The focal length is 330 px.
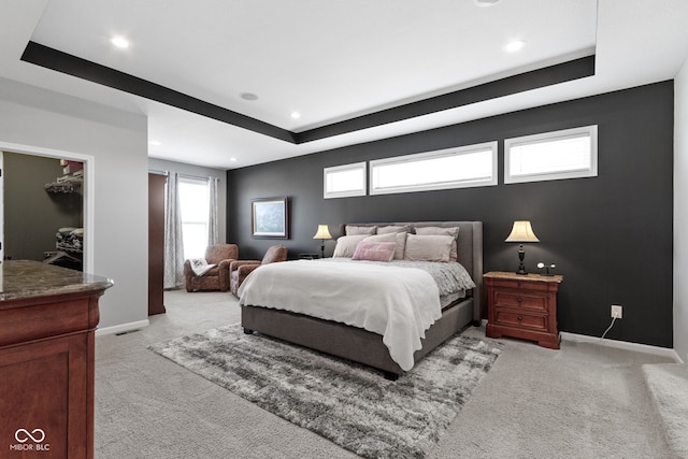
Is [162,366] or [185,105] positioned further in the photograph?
[185,105]

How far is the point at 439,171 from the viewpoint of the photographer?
4527mm

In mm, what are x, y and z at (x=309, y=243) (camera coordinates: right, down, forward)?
(-635, 254, 6074)

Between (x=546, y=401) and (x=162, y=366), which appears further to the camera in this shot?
(x=162, y=366)

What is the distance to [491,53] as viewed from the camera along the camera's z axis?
296cm

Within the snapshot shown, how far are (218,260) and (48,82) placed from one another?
13.7 ft

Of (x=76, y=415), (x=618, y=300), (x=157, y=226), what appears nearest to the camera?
(x=76, y=415)

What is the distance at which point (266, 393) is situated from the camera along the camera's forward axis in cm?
232

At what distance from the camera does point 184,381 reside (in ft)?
8.29

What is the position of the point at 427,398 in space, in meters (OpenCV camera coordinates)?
(0.56, 1.14, 2.26)

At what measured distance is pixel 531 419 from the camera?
2035 mm

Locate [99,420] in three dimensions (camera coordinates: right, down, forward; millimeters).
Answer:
(-1466, 1147, 2004)

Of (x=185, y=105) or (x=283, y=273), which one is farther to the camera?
(x=185, y=105)

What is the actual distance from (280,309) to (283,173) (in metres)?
3.77

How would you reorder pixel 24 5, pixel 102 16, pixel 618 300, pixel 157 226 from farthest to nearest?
pixel 157 226
pixel 618 300
pixel 102 16
pixel 24 5

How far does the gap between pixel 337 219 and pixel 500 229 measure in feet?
8.45

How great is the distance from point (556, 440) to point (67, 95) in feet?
16.4

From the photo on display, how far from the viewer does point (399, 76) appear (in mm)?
3439

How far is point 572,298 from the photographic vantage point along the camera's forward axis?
351 centimetres

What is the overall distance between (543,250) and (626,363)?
125 cm

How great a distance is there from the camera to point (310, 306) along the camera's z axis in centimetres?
296

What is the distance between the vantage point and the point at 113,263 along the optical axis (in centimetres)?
379

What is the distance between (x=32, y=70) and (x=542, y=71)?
15.2ft
